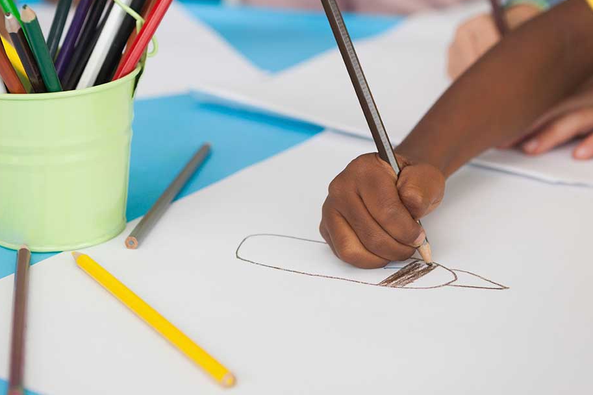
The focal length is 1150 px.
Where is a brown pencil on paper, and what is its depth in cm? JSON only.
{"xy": [359, 79], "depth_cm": 61.2}
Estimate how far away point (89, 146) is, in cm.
62.4
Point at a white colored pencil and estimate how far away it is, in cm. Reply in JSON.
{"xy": [117, 9], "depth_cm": 62.6}
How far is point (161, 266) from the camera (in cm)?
63.2
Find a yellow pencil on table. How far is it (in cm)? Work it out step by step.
Location: (156, 320)
Opposite edges: (73, 251), (232, 384)
Apparent size = √((232 - 73)² + (384 - 251)²) = 207 px
Real size ≈ 10.3 cm
Distance from the camera = focal length × real size / apparent size = 1150 × 10.3 / 207 = 57.2 cm
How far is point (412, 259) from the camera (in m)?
0.645
